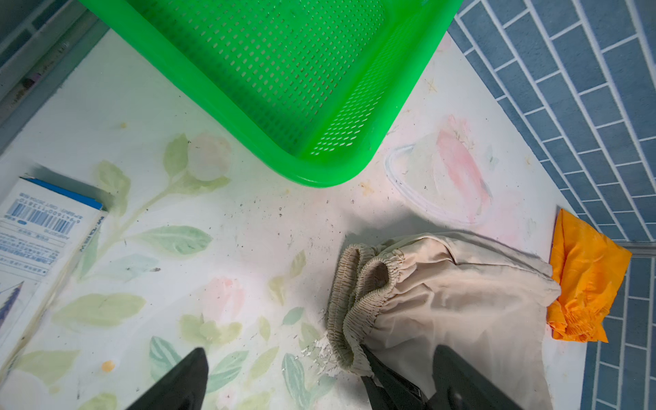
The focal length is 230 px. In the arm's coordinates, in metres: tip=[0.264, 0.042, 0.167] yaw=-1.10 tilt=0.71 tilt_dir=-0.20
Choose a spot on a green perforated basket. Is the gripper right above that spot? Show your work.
Green perforated basket: pixel (304, 73)
Going straight down, the gripper lands at: (244, 286)
Gap right in the picture: about 0.064 m
Gap up in the picture: about 0.229 m
Picture right, in the arm's axes = (cos(yaw), sin(yaw)) = (cos(-1.10), sin(-1.10)) = (0.454, -0.891)
Picture up, in the arm's axes = (-sin(yaw), cos(yaw)) = (0.891, 0.454)
Move = gap right * picture right + gap up * picture up = 0.064 * (0.454, -0.891) + 0.229 * (0.891, 0.454) = (0.233, 0.047) m
Goal = tip + move = (0.264, 0.042) + (0.233, 0.047) = (0.497, 0.089) m
Length of the move = sqrt(0.233^2 + 0.047^2) = 0.238 m
Lined up (within 0.02 m)? 0.238 >= 0.02, so no
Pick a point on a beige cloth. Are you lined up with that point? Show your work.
Beige cloth: pixel (424, 291)
Going straight down, the gripper lands at: (244, 286)
Gap right in the picture: about 0.235 m
Gap up in the picture: about -0.024 m
Picture right, in the arm's axes = (cos(yaw), sin(yaw)) = (cos(-1.10), sin(-1.10)) = (0.454, -0.891)
Picture up, in the arm's axes = (-sin(yaw), cos(yaw)) = (0.891, 0.454)
Move = gap right * picture right + gap up * picture up = 0.235 * (0.454, -0.891) + (-0.024) * (0.891, 0.454) = (0.085, -0.220) m
Goal = tip + move = (0.264, 0.042) + (0.085, -0.220) = (0.349, -0.178) m
Length of the move = sqrt(0.085^2 + (-0.220)^2) = 0.236 m
Lined up (within 0.02 m)? 0.236 >= 0.02, so no
